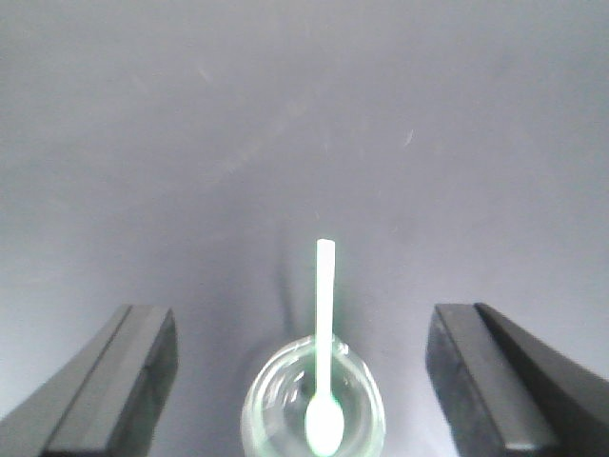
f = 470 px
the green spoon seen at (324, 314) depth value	23.2cm
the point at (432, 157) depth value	25.8cm
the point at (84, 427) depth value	7.3cm
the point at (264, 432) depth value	21.5cm
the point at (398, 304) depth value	23.2cm
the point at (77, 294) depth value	24.2cm
